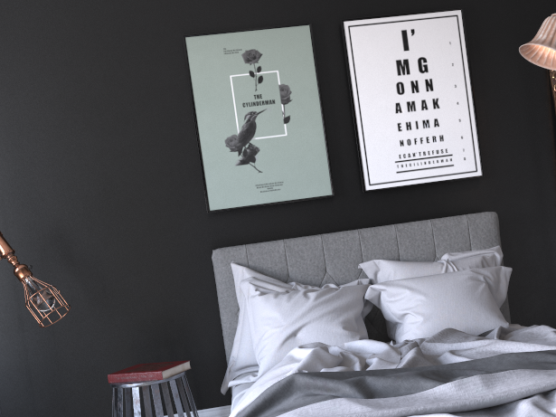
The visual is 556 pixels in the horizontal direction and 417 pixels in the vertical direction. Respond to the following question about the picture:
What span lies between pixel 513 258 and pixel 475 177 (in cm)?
59

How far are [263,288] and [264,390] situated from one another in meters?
1.35

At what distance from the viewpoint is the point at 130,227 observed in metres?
4.94

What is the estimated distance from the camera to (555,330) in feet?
12.2

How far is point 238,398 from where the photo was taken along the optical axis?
3.90 metres

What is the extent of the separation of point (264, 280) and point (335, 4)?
1.80m

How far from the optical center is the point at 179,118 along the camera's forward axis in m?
4.99

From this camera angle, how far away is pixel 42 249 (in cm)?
491

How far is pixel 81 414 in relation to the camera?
16.0ft

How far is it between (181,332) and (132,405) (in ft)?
1.75

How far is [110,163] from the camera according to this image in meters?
4.95

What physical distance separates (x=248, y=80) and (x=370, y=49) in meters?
0.78

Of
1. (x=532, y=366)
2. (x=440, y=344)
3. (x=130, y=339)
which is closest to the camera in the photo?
(x=532, y=366)

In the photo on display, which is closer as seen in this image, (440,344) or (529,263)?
(440,344)

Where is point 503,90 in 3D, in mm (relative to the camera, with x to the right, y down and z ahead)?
(1449, -763, 5124)

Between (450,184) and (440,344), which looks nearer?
(440,344)

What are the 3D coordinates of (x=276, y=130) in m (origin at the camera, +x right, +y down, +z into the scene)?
(-0.01, -0.47, 4.97)

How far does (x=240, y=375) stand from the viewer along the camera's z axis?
4.50m

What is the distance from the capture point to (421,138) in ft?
16.5

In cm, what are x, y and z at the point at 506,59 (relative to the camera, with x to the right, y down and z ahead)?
(147, -96, 513)

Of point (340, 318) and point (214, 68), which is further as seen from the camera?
point (214, 68)

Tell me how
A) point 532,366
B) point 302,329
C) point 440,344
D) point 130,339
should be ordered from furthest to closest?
point 130,339
point 302,329
point 440,344
point 532,366

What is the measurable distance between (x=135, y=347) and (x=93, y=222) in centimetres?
80
